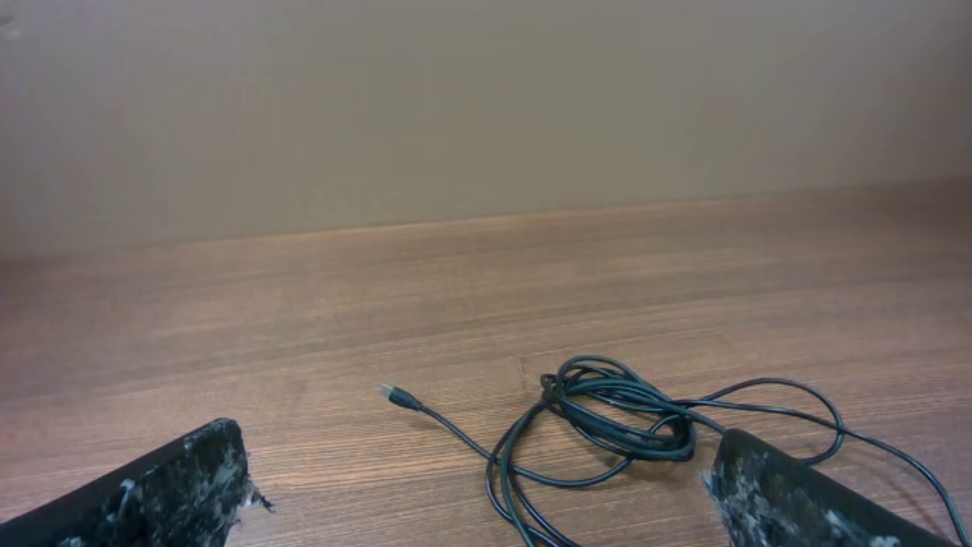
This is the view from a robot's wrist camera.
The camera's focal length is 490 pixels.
Operator: The small plug @ <400, 397>: left or right of the hand?
Robot: Left
